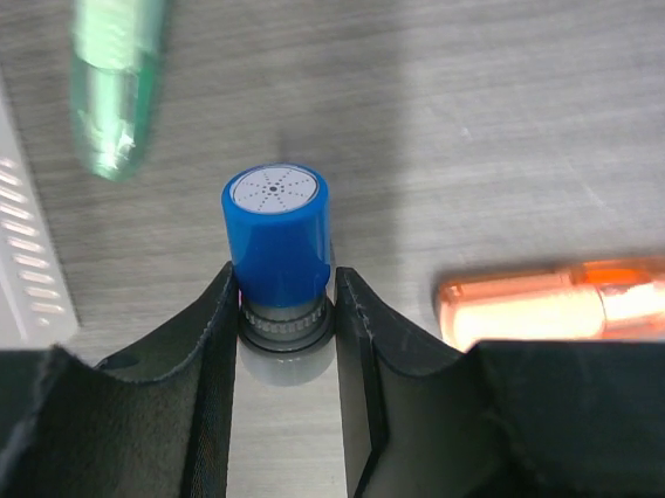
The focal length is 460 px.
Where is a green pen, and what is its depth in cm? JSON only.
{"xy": [115, 54], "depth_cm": 13.8}
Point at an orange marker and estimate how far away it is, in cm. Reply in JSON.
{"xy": [561, 302], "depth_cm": 14.2}
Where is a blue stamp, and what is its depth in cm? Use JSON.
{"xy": [275, 229], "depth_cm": 11.2}
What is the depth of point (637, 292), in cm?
14.0
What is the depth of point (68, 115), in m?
0.159
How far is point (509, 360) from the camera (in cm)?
3.8
